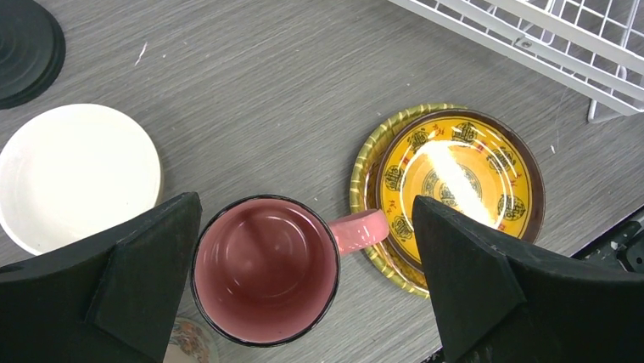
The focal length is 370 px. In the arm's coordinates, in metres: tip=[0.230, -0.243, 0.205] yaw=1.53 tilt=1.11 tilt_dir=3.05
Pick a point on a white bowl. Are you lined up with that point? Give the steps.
White bowl: pixel (77, 171)
Where the gripper would land, going straight down: (282, 228)
Offset right in the picture ≈ -0.168 m
Offset up in the picture ≈ 0.042 m
Picture right, in the arm's axes = (cos(yaw), sin(yaw)) = (cos(1.53), sin(1.53)) = (0.041, 0.999)
Picture up, in the arm's axes = (-sin(yaw), cos(yaw)) = (-0.999, 0.041)
Move = offset right × picture right + offset up × picture up = -0.168 × (0.041, 0.999) + 0.042 × (-0.999, 0.041) = (-0.049, -0.166) m
New position = tip + move = (0.230, -0.243) + (-0.049, -0.166) = (0.181, -0.409) m
Distance to move = √((-0.049)² + (-0.166)²) = 0.173 m
Lined up (within 0.02 m)? 0.173 ≥ 0.02, so no
